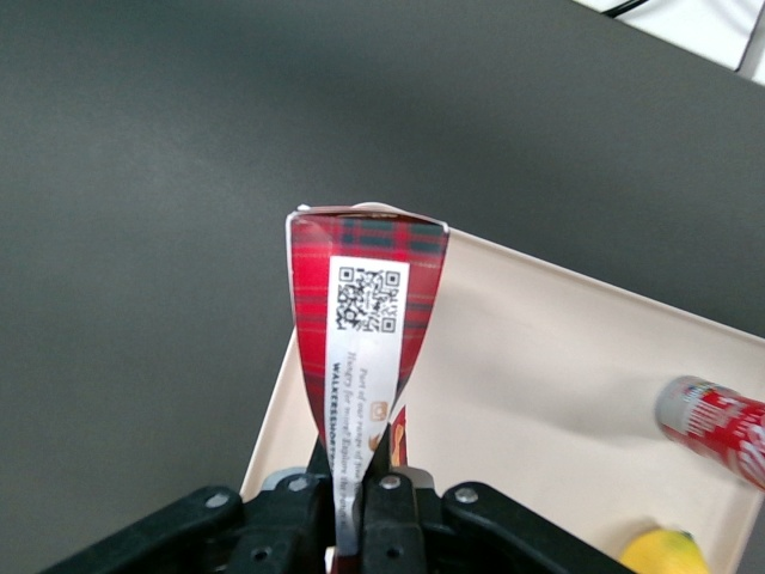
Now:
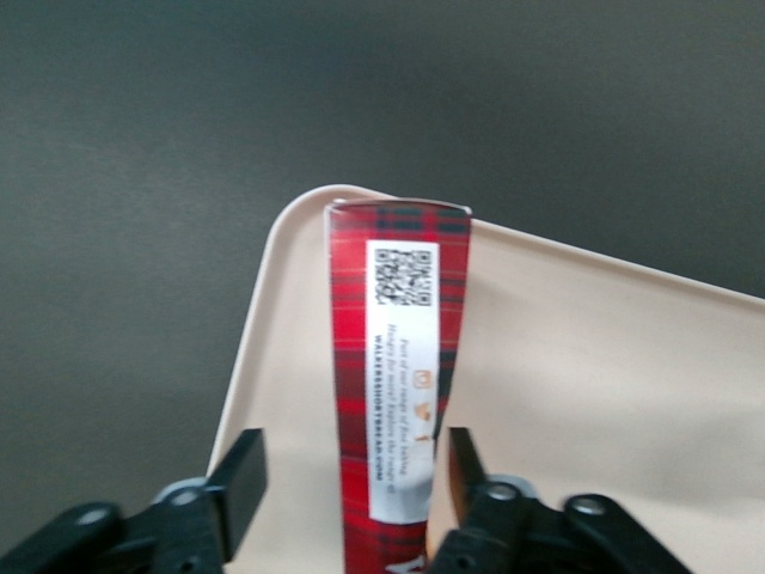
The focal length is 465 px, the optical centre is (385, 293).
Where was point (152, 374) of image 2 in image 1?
[234, 323]
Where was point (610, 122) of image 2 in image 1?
[562, 165]
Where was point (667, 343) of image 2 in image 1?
[589, 326]
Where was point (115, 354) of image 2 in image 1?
[210, 307]
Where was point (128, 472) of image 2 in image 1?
[216, 386]
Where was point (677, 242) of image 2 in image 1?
[603, 254]
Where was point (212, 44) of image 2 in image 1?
[283, 97]
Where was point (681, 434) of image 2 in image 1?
[593, 389]
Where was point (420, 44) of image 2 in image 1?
[429, 102]
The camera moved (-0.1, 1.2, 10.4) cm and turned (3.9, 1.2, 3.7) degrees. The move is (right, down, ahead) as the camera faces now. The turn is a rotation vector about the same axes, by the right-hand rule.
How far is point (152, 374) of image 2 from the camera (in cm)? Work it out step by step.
In image 1: (234, 323)
Lens distortion: small
With the camera's turn undone = (234, 323) rotated by (-3.9, -1.2, -3.7) degrees = (225, 365)
Shift in x = 225 - 152 = 73 px
Pixels from centre = 225 - 385 = -160 px
Depth = (focal length · move right - pixels from centre · move ahead) / shift = (465 · (-0.1) - (-160) · 10.4) / 73 = (-46.5 - (-1664)) / 73 = 1617.5 / 73 = 22.2 cm
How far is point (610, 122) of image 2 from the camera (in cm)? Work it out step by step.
In image 1: (562, 165)
Lens distortion: small
With the camera's turn undone = (562, 165) rotated by (-3.9, -1.2, -3.7) degrees = (541, 189)
Shift in x = 541 - 610 = -69 px
Pixels from centre = 541 - 385 = 156 px
Depth = (focal length · move right - pixels from centre · move ahead) / shift = (465 · (-0.1) - 156 · 10.4) / (-69) = (-46.5 - 1622.4) / (-69) = -1668.9 / (-69) = 24.2 cm
